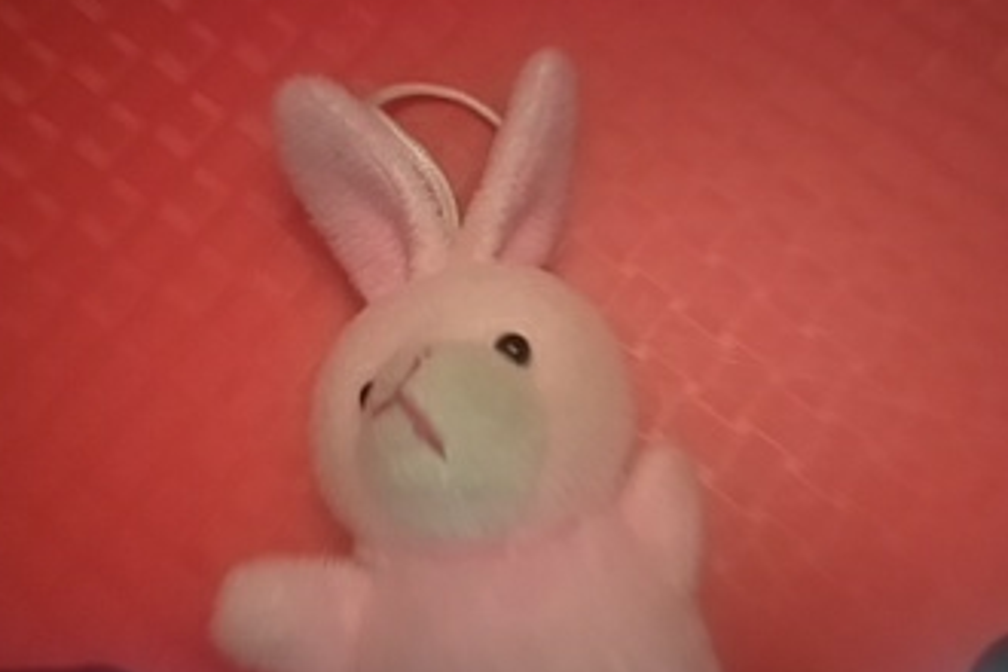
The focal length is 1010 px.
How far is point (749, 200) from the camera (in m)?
0.142
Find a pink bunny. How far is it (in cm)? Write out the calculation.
Position in the image: (505, 646)
Endpoints: (222, 604), (701, 528)
Span in the image = √((701 - 222)² + (604 - 528)²) = 485 px
Physical span ≈ 5.2 cm
Depth = focal length · physical span / span in the image = 1010 · 5.2 / 485 = 10.8 cm
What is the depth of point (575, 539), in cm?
10.4
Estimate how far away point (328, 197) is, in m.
0.126
